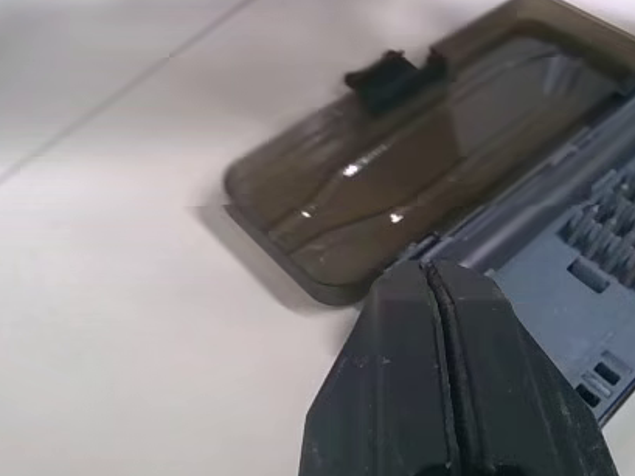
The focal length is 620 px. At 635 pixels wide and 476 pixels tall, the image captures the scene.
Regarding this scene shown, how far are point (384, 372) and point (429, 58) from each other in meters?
0.263

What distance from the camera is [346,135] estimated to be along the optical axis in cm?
27.5

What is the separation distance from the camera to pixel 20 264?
0.824 ft

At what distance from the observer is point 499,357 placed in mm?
68

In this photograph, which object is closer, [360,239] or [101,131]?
[360,239]

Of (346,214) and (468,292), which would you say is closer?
(468,292)

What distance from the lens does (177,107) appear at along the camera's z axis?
30.1cm

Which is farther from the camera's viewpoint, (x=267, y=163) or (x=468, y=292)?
(x=267, y=163)

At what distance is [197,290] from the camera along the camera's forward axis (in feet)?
0.770

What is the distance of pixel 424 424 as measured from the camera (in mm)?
60

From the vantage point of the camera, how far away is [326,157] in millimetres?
267

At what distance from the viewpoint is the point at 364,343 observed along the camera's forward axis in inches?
2.84

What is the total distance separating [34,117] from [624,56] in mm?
291

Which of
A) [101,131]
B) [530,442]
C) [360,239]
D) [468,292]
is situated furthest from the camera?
[101,131]

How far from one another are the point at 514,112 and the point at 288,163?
0.106m

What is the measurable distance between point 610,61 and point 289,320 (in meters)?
0.205

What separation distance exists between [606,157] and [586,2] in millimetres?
135

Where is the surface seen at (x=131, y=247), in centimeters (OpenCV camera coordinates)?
(-7.3, 0.4, 25.0)

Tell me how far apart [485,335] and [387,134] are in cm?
21.0

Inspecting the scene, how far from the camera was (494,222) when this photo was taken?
228mm

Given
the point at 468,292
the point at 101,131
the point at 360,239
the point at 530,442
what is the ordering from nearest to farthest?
1. the point at 530,442
2. the point at 468,292
3. the point at 360,239
4. the point at 101,131

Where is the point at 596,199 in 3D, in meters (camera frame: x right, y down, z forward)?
(0.110, -0.015, 0.233)

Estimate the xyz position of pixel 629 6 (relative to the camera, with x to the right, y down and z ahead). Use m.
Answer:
(0.173, -0.129, 0.324)
